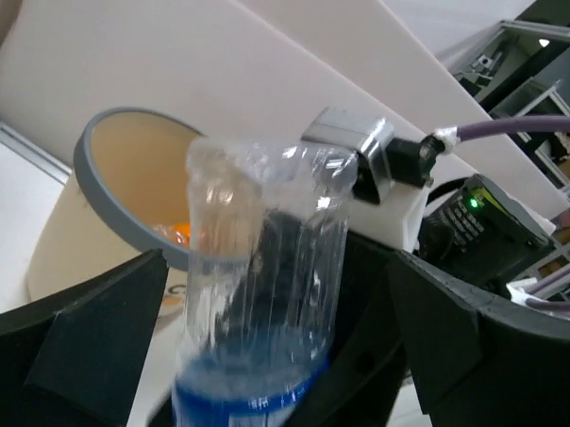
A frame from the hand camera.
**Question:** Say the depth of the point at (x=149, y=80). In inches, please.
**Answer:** 25.1 in

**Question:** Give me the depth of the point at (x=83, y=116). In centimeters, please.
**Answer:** 66.3 cm

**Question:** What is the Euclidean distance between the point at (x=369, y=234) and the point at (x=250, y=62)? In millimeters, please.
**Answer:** 523 mm

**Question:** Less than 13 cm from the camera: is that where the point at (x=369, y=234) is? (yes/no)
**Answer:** no

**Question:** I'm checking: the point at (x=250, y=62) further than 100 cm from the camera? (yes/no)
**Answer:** no

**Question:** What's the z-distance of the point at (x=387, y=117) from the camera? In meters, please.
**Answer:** 0.674 m

